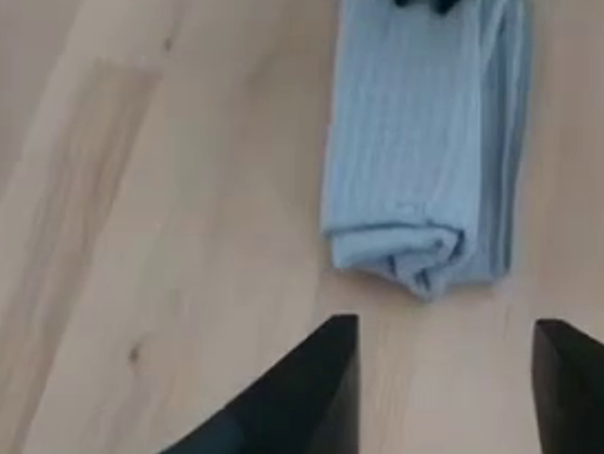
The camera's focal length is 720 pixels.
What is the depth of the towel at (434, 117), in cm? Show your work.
Physical size ~ 9.3 cm
Opposite edges: (333, 107), (522, 127)
Size in pixels = sqrt((522 - 333)**2 + (127 - 107)**2) = 190 px
Depth = focal length * physical size / size in pixels = 720 * 9.3 / 190 = 35.2 cm
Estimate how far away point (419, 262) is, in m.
0.309
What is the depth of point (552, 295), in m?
0.326
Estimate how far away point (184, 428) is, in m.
0.290
